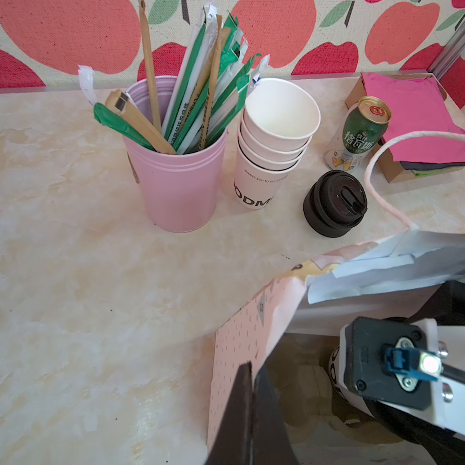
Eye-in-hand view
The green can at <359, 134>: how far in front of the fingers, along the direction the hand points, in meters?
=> 0.360
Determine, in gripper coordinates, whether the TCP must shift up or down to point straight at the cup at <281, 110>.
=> up
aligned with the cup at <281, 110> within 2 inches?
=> No.
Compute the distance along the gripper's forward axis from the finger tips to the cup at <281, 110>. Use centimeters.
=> 28.6
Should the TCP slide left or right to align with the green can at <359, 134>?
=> right
